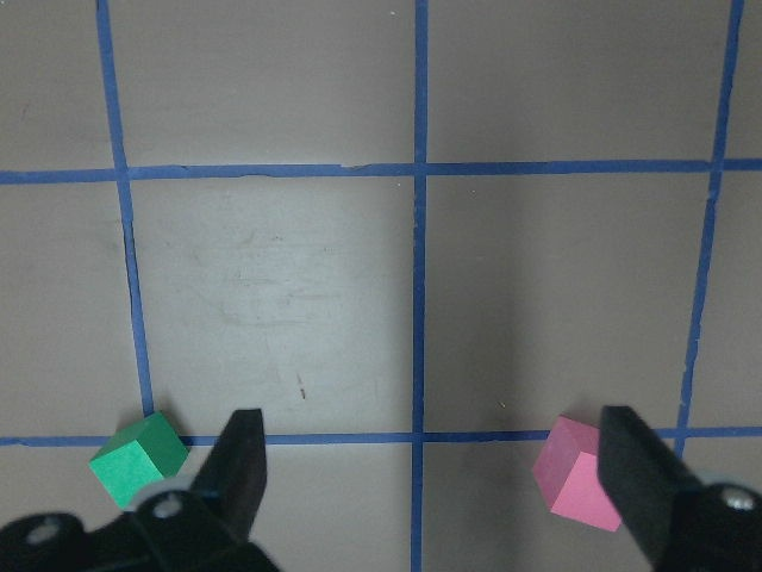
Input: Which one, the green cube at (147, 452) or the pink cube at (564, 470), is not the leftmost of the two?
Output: The pink cube
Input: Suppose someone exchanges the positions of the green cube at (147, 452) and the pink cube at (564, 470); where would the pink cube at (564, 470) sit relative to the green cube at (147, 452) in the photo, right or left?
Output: Left
